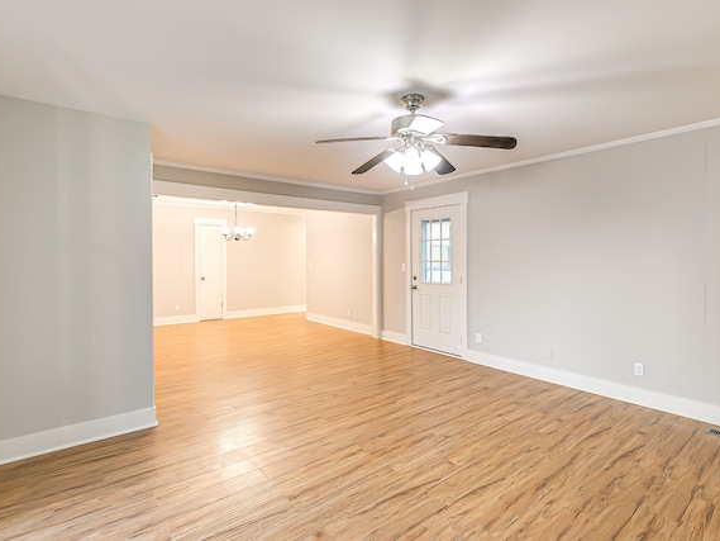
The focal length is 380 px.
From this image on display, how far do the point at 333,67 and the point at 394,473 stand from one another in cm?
254

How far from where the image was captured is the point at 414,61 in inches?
83.8

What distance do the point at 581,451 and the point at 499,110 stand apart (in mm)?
2575

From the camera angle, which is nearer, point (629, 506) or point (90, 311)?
point (629, 506)

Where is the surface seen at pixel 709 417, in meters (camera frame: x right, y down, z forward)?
(2.93, 1.23, 3.09)

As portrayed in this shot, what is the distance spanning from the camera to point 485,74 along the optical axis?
2.27 meters

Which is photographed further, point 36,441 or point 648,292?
point 648,292

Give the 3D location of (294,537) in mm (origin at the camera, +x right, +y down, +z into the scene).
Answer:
(-325, 1323, 1871)

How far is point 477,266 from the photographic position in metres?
4.88

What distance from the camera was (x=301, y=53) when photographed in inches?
81.6

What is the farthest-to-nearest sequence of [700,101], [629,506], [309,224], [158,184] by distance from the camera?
[309,224] → [158,184] → [700,101] → [629,506]

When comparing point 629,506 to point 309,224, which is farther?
point 309,224

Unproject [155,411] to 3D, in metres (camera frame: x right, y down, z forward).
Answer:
(-1.71, 1.17, 3.18)

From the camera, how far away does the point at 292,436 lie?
294 cm

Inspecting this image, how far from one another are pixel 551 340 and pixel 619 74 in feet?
9.14

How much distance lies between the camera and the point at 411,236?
229 inches

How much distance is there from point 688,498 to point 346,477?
200cm

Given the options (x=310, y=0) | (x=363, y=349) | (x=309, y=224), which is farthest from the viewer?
(x=309, y=224)

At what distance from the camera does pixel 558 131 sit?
3.29 metres

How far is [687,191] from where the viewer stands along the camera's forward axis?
320 cm

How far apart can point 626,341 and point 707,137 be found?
189cm

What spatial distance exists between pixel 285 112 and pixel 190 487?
2621mm

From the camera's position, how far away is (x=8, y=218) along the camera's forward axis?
265 centimetres
